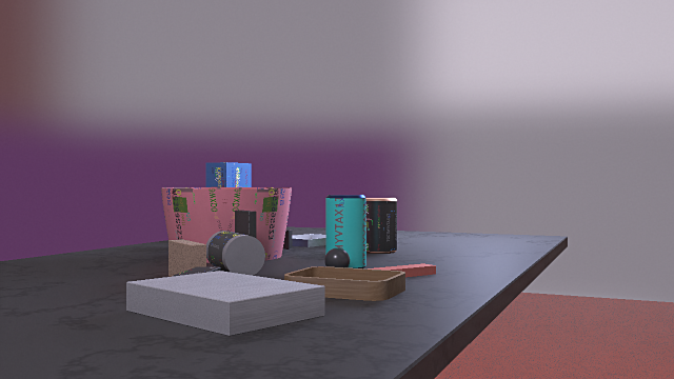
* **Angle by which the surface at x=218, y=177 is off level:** 90°
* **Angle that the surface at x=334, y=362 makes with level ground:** 0°
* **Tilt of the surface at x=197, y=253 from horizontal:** 90°
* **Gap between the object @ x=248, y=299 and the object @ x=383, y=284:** 0.069 m
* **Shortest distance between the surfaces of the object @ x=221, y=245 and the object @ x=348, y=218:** 0.119 m
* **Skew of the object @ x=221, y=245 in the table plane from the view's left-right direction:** 64°
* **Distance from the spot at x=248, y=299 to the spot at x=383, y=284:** 0.227 m
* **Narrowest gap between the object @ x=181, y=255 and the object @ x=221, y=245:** 0.039 m
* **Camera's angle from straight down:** 89°
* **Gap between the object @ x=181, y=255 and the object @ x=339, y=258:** 0.194 m
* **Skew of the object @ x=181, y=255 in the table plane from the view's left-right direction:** 58°
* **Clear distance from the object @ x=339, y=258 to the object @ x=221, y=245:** 0.096 m
